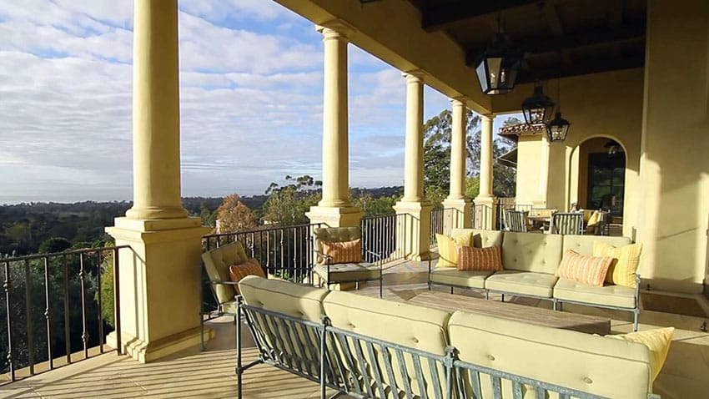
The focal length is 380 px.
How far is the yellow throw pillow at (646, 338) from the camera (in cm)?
149.8
